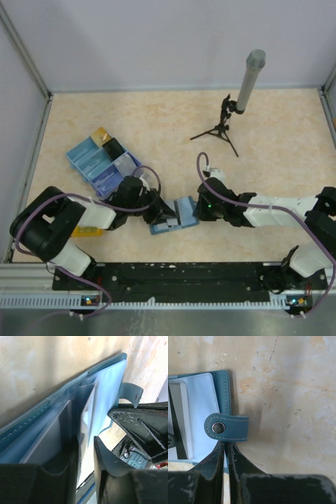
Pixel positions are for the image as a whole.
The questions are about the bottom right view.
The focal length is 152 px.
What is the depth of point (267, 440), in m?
0.137
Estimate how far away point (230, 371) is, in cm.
13.3
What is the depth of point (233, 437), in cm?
12.0
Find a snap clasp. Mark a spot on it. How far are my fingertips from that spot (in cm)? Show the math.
Where the fingertips would meet: pixel (227, 441), depth ≈ 14.9 cm
Snap clasp: pixel (226, 427), depth ≈ 11.7 cm
Forward = object depth - fingertip depth = 11.7 - 14.9 = -3.2 cm
Right of the fingertips ≈ 0.0 cm
Down from the fingertips ≈ -1.5 cm
Straight-line distance = sqrt(forward^2 + right^2 + down^2) = sqrt((-3.2)^2 + 0.0^2 + (-1.5)^2) = 3.5 cm
